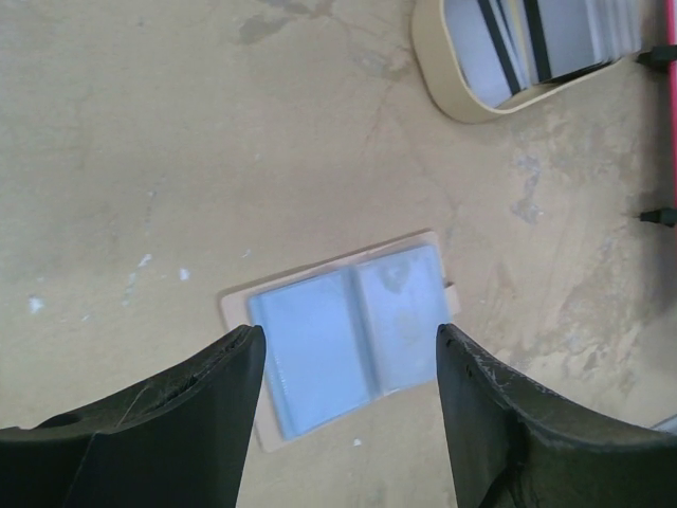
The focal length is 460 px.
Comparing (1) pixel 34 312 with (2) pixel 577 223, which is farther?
(2) pixel 577 223

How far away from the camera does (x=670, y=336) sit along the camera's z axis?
1.523 ft

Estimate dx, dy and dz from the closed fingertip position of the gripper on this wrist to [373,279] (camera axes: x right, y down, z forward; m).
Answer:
(0.020, -0.009, 0.154)

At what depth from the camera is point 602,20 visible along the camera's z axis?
31.2 centimetres

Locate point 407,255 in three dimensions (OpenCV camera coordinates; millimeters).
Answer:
(48, 1, 308)

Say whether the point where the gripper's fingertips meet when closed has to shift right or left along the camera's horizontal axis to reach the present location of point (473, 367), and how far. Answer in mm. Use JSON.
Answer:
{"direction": "right", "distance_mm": 27}

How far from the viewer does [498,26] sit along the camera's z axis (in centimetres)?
33.8

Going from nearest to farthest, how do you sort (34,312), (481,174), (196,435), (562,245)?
1. (196,435)
2. (34,312)
3. (481,174)
4. (562,245)

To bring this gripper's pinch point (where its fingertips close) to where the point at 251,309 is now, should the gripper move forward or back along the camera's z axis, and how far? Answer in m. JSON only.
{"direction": "forward", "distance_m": 0.131}

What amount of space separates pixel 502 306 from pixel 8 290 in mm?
325

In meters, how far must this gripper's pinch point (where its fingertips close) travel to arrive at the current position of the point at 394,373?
0.174

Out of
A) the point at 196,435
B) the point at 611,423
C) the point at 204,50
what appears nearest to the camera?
the point at 611,423

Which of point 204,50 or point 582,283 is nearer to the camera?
point 204,50

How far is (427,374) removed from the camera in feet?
1.043

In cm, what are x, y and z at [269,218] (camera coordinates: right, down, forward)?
(-4.2, -2.2, 28.3)

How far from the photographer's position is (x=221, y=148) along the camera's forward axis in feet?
0.887

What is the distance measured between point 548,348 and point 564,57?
0.240 meters

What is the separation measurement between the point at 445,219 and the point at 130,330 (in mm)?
221

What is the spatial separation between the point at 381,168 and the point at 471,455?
0.241 m

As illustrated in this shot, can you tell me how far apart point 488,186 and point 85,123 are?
0.271 m

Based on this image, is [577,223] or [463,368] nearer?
[463,368]

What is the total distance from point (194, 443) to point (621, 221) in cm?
45.5

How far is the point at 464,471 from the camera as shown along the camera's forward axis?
0.328 ft

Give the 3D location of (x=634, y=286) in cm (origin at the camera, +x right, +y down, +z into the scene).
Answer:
(29.8, 3.3, 43.4)

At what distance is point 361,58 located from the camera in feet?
0.993

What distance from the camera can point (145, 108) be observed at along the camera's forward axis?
0.254 meters

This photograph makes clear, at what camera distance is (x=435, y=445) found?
343 mm
